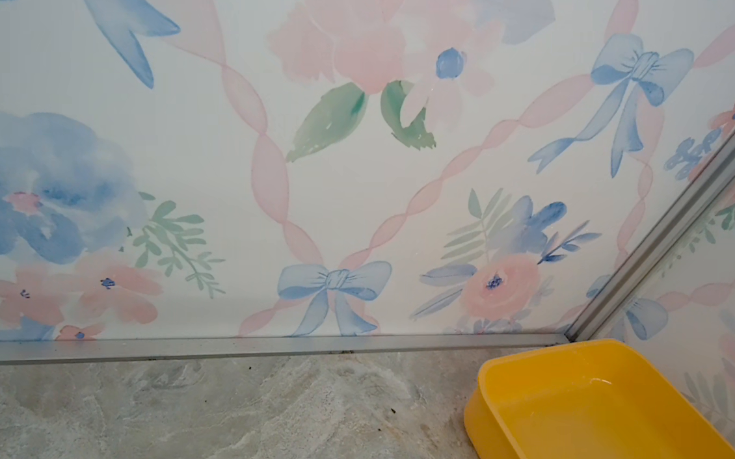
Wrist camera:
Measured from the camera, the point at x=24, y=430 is 14 in away.
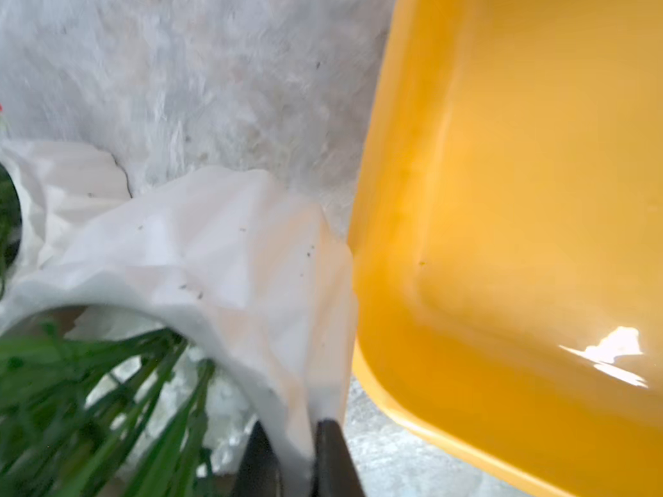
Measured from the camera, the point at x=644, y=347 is 9 in away.
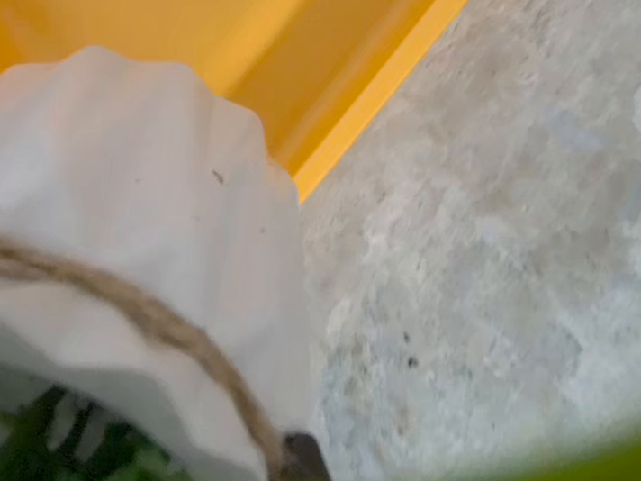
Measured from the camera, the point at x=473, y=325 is 11 in away.
